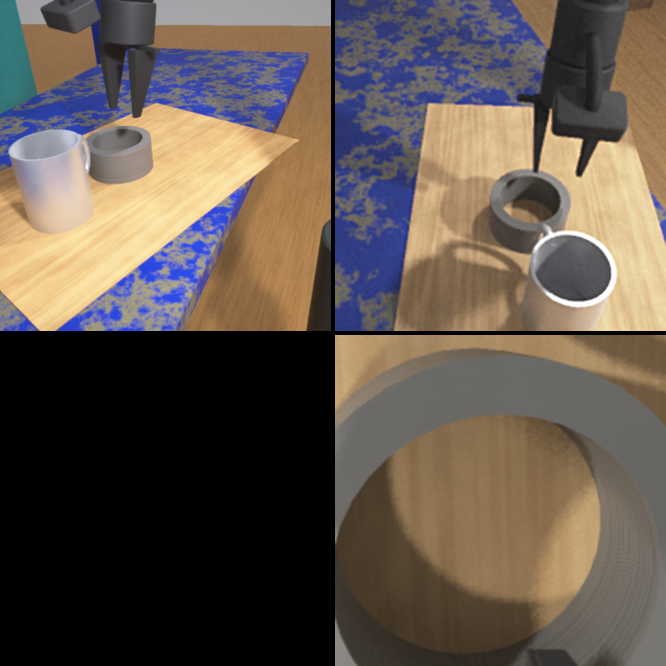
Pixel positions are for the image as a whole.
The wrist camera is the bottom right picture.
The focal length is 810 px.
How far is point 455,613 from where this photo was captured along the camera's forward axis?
0.237 meters

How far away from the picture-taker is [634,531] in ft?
0.683

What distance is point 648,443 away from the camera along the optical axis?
0.607 ft

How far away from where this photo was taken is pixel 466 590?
9.29 inches

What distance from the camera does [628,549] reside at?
0.214 m
